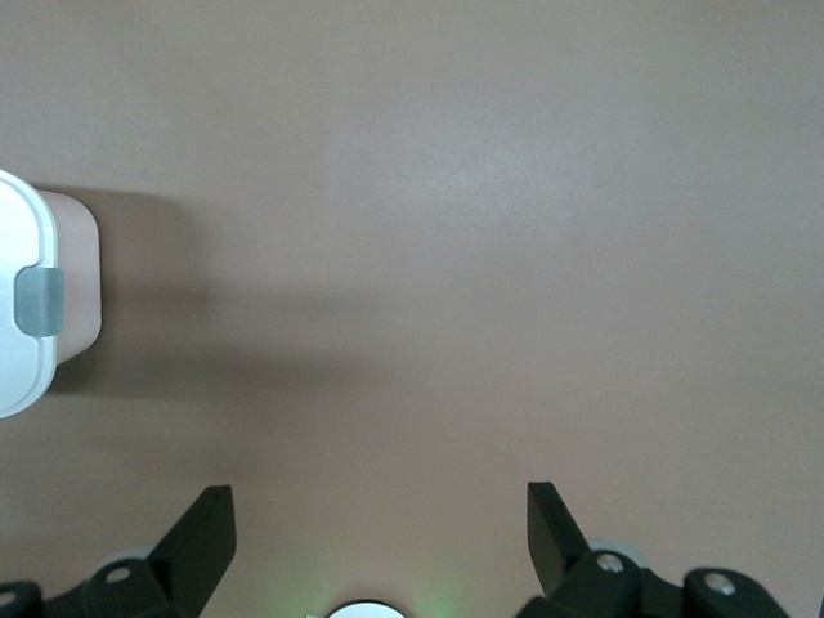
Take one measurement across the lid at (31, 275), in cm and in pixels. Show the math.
Actual size ≈ 20.9 cm
Edges: (31, 187), (31, 403)
Apparent size = 403 - 187 = 216 px
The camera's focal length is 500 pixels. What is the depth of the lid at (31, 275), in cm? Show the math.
Depth = focal length · actual size / apparent size = 500 · 20.9 / 216 = 48.4 cm
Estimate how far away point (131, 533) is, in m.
0.681
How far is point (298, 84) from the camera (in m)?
0.583
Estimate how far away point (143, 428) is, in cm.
65.4
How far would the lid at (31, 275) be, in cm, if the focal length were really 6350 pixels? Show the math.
Depth = focal length · actual size / apparent size = 6350 · 20.9 / 216 = 614.4 cm
